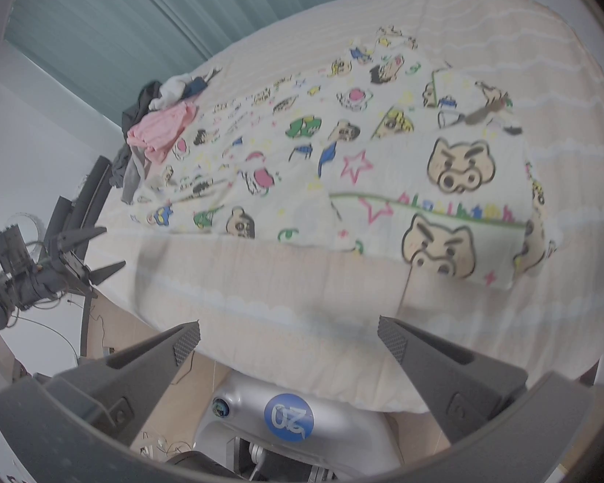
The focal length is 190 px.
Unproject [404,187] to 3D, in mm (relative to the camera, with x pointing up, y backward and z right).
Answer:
(39, -129, 77)

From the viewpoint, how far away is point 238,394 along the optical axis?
31.7 cm

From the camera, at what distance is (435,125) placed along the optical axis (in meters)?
0.140

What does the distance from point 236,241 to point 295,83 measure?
0.296m

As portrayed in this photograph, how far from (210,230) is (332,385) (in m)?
0.205

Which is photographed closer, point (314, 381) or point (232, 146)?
point (314, 381)

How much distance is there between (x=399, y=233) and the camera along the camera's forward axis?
13.3 centimetres

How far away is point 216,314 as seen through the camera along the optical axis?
193 mm

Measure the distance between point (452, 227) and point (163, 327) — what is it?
1.192ft

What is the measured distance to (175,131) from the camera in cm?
40.3

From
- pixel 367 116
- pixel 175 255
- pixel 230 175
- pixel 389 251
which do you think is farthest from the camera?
pixel 175 255

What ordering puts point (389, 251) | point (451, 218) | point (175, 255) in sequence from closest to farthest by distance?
1. point (451, 218)
2. point (389, 251)
3. point (175, 255)

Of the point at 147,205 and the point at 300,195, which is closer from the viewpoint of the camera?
the point at 300,195

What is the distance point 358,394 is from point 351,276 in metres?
0.100

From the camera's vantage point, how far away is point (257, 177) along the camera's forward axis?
20.7 cm

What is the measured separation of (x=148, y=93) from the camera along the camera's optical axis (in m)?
0.397

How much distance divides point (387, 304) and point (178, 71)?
204.4 centimetres

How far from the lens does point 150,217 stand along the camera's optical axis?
25.6 cm

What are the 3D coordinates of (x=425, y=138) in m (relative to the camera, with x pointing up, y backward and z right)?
(0.076, -0.118, 0.096)

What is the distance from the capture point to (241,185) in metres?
0.218

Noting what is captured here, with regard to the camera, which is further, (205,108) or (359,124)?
(205,108)

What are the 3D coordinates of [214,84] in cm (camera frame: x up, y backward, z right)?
(55.3, -49.2, -30.1)

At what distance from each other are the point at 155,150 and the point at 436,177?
601 millimetres
